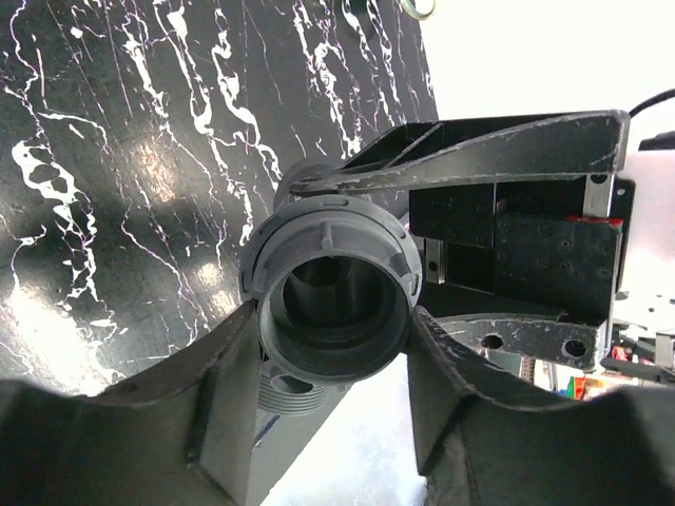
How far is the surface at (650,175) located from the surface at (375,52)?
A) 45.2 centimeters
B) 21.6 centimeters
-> A
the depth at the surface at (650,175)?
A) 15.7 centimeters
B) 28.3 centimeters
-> A
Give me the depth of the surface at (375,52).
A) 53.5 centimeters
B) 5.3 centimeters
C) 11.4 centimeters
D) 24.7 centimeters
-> A
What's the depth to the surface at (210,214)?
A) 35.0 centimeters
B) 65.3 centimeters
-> A
